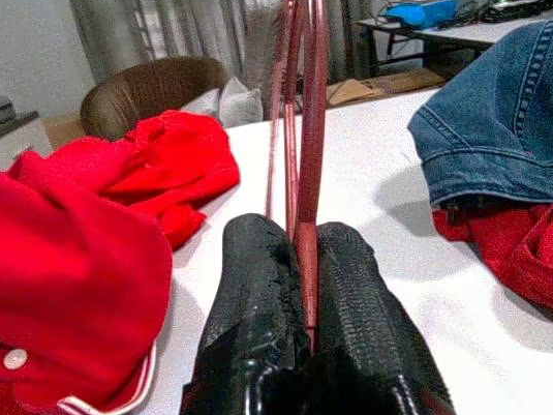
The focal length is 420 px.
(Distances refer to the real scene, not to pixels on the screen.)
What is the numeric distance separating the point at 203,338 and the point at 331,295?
0.021 m

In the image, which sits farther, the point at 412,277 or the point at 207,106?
the point at 207,106

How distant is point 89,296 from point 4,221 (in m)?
0.067

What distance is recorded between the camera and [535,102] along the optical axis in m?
0.312

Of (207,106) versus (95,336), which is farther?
(207,106)

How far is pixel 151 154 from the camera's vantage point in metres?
0.502

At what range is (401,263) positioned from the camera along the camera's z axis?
0.994ft

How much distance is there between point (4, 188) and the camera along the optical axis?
0.239 meters

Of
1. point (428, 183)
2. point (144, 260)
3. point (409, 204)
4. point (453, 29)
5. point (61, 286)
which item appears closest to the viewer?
point (61, 286)

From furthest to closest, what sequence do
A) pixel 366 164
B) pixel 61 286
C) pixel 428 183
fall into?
1. pixel 366 164
2. pixel 428 183
3. pixel 61 286

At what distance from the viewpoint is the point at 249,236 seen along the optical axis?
0.081 metres

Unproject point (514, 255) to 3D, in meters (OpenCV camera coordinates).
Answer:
(0.145, 0.029, 0.262)

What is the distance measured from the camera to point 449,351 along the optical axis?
0.742 feet

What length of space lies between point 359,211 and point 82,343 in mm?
250

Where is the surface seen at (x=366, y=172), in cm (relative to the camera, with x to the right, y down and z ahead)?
(9.7, -3.8, 45.9)

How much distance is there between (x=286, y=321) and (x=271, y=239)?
0.021 m

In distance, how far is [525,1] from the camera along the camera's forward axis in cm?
118.5

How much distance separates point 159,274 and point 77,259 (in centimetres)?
5.1

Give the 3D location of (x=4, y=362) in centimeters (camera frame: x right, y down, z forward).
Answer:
(-14.1, 8.1, 21.6)

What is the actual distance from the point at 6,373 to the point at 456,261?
0.915 ft

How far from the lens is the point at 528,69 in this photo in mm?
312

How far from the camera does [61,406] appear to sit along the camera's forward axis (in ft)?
0.665

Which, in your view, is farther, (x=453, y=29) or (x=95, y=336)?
(x=453, y=29)
